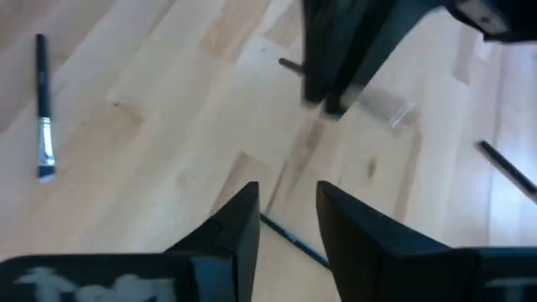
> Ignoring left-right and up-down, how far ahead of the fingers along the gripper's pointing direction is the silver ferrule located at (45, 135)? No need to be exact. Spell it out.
twelve centimetres
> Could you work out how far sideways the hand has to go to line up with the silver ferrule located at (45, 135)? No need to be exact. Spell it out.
left: nineteen centimetres
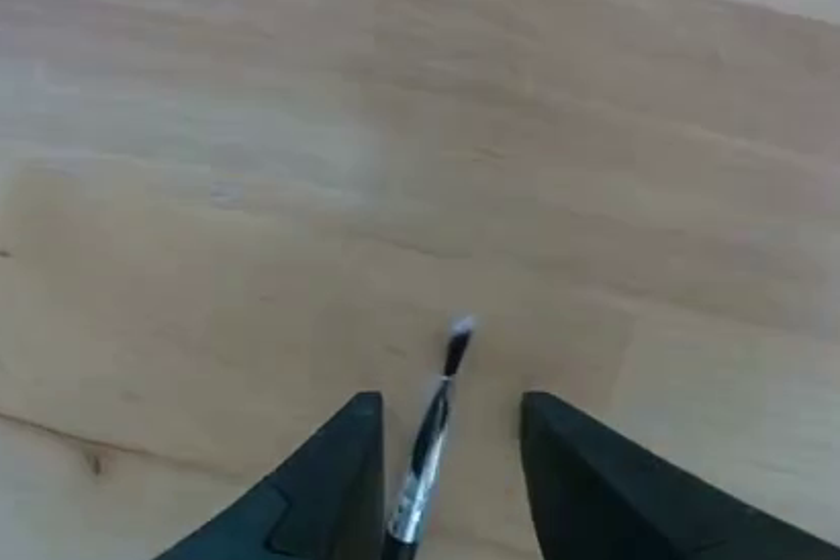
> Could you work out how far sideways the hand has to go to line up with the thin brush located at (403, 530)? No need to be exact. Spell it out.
left: one centimetre
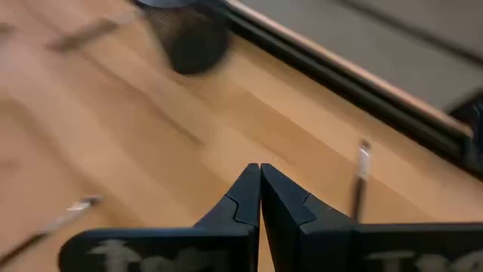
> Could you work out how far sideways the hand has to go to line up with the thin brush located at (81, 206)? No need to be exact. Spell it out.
left: sixteen centimetres
